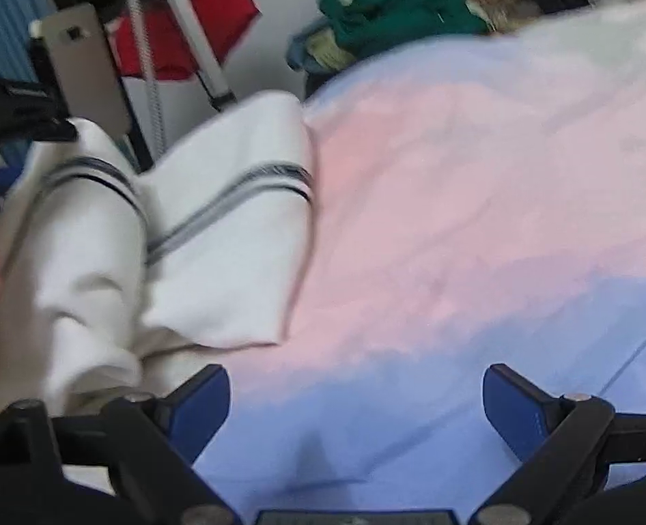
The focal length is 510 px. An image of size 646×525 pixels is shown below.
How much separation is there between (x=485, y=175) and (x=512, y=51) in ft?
0.724

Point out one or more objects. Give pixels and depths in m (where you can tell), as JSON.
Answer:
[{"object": "white garment", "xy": [205, 232]}, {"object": "pastel bed cover", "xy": [519, 184], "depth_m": 0.340}]

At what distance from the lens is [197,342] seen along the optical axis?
12.36 inches

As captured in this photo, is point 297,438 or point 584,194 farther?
point 584,194

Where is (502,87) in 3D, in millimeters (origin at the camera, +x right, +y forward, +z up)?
(165, 437, 163)

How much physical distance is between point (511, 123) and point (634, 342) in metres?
0.242

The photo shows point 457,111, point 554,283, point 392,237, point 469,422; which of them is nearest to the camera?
point 469,422

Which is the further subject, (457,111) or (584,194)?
(457,111)

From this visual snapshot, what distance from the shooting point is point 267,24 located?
1557mm

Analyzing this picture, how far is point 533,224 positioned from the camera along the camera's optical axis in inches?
12.05

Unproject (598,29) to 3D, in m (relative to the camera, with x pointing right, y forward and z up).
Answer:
(0.309, 0.477, 0.267)

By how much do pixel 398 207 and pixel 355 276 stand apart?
2.71 inches

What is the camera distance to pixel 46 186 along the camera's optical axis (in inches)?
11.80

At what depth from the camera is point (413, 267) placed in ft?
1.045

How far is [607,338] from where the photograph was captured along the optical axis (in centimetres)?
21.9

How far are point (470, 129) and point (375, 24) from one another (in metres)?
0.892

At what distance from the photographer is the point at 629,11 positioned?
19.00 inches

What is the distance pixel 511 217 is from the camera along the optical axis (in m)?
0.318
